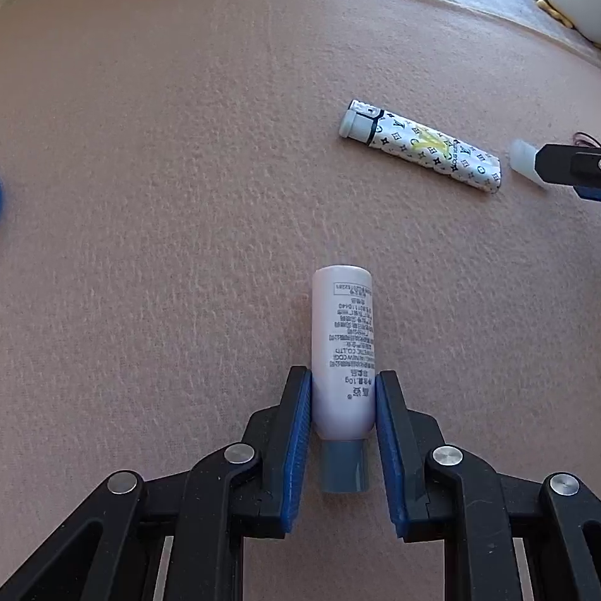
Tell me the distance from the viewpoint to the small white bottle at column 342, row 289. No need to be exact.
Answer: 12cm.
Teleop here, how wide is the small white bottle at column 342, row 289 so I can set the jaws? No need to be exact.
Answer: 2cm.
